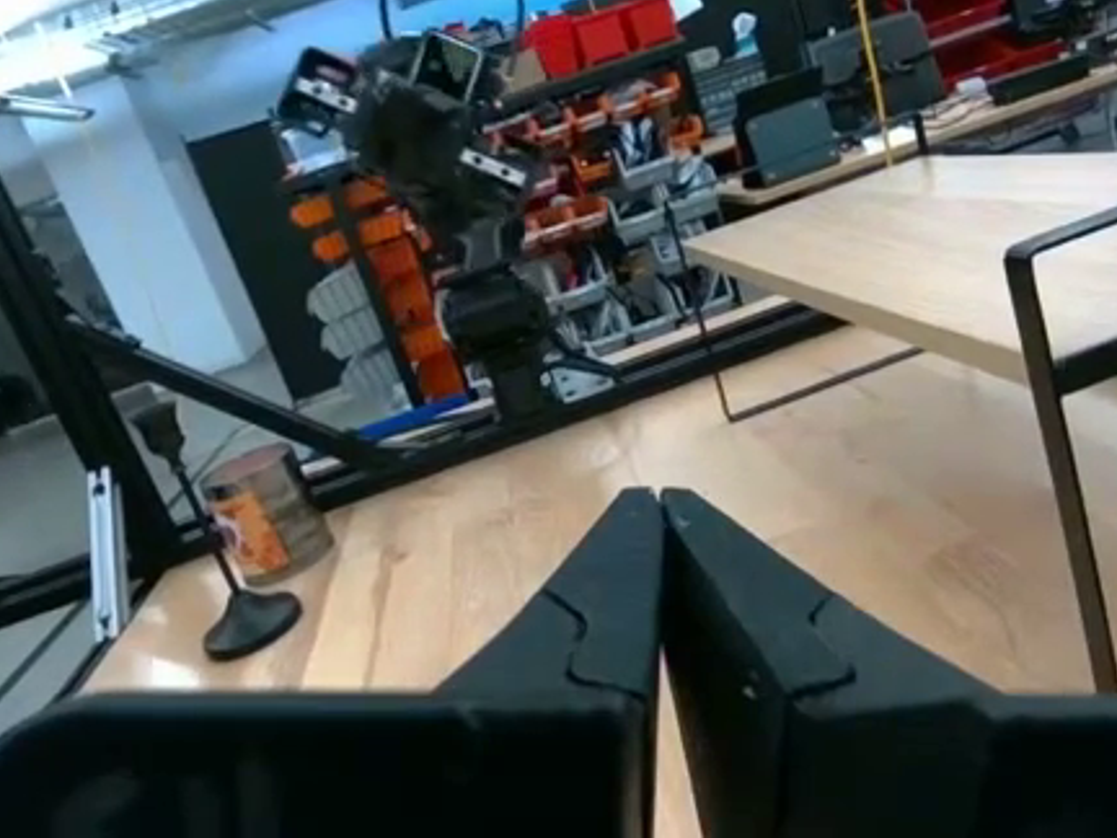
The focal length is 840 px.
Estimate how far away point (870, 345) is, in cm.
71.9
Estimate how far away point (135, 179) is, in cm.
459.9
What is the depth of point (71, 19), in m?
4.35
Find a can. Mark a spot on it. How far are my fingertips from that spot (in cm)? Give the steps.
Where the fingertips would meet: at (653, 522), depth ≈ 10.9 cm
Can: at (275, 531), depth ≈ 64.6 cm
Ahead = object depth - fingertip depth = 64.6 - 10.9 = 53.7 cm
Right of the fingertips ≈ -24.0 cm
Down from the fingertips ≈ 9.9 cm
Total distance = √(ahead² + right² + down²) = √(53.7² + (-24.0)² + 9.9²) = 59.6 cm
